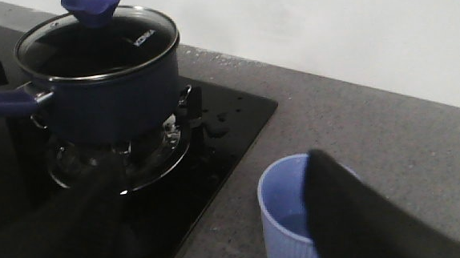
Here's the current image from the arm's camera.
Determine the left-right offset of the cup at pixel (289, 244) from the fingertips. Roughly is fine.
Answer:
50mm to the right.
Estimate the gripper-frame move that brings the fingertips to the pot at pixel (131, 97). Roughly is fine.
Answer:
87mm to the left, 91mm down, 261mm forward.
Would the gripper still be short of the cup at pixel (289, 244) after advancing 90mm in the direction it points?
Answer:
Yes.
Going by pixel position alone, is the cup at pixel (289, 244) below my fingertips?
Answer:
Yes.
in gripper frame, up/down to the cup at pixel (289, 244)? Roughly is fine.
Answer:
142mm down.
